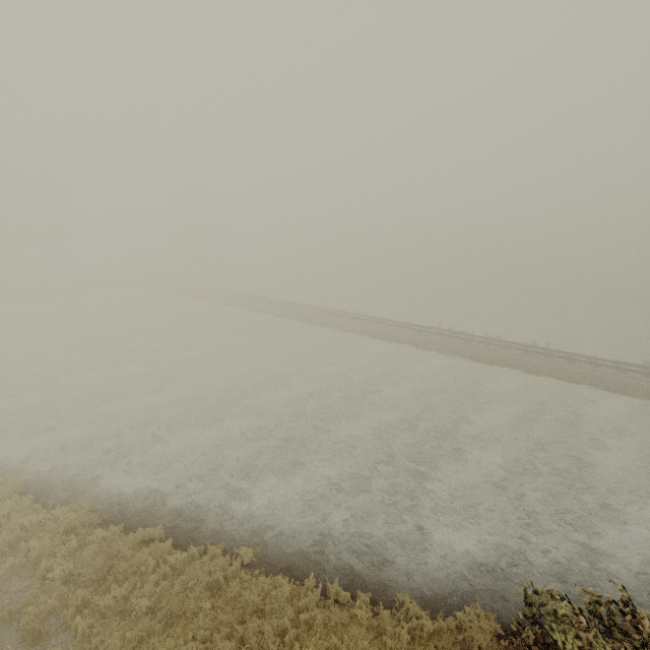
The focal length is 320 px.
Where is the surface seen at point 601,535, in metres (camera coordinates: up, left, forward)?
(-6.75, -8.87, 10.41)

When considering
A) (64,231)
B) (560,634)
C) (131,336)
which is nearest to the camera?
(560,634)

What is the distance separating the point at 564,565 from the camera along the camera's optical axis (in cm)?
937

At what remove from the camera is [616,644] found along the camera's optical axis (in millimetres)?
5410

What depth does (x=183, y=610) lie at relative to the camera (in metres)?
7.43

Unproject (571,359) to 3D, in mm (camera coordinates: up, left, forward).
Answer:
(-2491, -18034, 23797)

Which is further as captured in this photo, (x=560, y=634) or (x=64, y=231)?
(x=64, y=231)

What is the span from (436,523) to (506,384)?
14.2 m

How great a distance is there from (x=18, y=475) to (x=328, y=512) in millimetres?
11215

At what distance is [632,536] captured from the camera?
10414 millimetres

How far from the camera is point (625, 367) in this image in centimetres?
2305

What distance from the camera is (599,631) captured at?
17.4ft

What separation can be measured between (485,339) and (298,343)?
16.3 m

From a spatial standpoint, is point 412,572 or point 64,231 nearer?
point 412,572

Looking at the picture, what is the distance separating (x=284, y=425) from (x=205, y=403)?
16.2ft

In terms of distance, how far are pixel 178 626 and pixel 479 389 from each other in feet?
62.6

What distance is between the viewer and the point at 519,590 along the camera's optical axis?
6734mm

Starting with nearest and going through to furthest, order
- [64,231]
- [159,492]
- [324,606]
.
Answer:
1. [324,606]
2. [159,492]
3. [64,231]

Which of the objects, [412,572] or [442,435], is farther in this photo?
[442,435]

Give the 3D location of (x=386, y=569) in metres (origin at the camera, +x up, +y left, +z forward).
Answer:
(-6.74, -1.70, 8.97)

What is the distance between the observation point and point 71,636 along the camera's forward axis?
7031 millimetres
